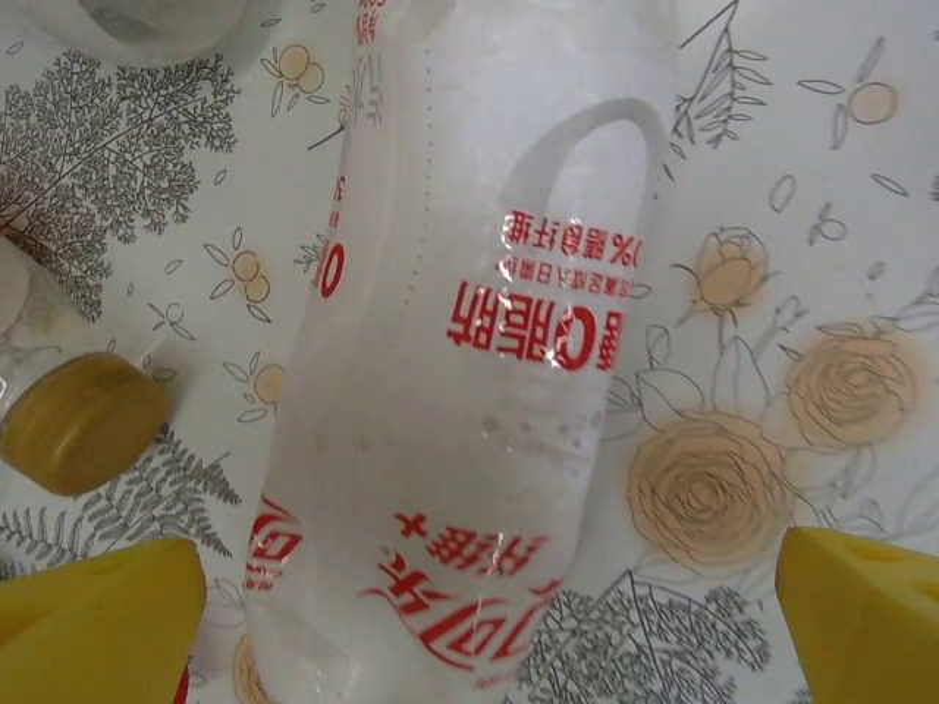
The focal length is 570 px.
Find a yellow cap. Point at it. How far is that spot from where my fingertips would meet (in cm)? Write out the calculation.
Where the fingertips would meet: at (485, 562), depth ≈ 9.4 cm
Yellow cap: at (81, 420), depth ≈ 15.3 cm
Forward = object depth - fingertip depth = 15.3 - 9.4 = 5.9 cm
Right of the fingertips ≈ -10.8 cm
Down from the fingertips ≈ -1.6 cm
Straight-line distance = √(forward² + right² + down²) = √(5.9² + (-10.8)² + (-1.6)²) = 12.4 cm
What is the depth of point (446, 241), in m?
0.111
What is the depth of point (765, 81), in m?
0.133
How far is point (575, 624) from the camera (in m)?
0.157
